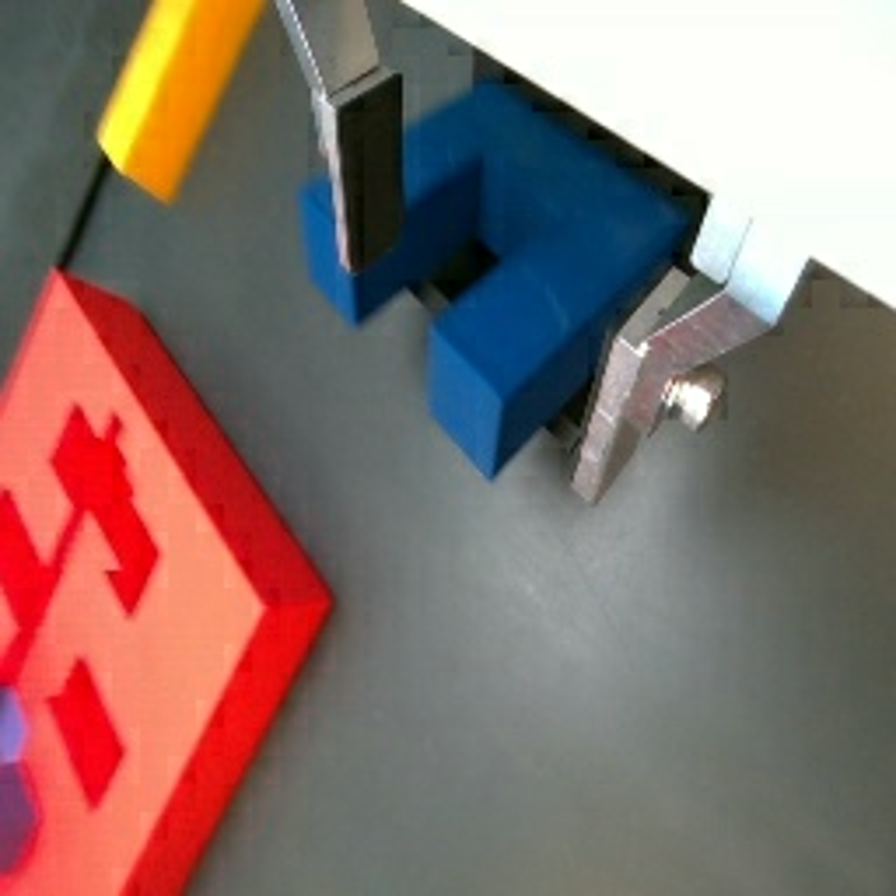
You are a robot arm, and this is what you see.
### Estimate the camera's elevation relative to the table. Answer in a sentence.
It's 23.6 cm up.

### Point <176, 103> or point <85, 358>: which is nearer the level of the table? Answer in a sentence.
It's point <176, 103>.

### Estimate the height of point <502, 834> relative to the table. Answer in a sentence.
It's 0.0 cm up.

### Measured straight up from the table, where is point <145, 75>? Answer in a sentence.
It's 3.7 cm up.

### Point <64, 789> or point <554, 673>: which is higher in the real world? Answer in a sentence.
It's point <64, 789>.

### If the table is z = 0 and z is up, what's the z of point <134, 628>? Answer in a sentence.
Its height is 5.3 cm.

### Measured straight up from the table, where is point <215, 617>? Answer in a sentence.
It's 5.3 cm up.

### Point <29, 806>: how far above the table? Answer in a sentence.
It's 5.5 cm up.

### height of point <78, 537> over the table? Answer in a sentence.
Its height is 4.4 cm.

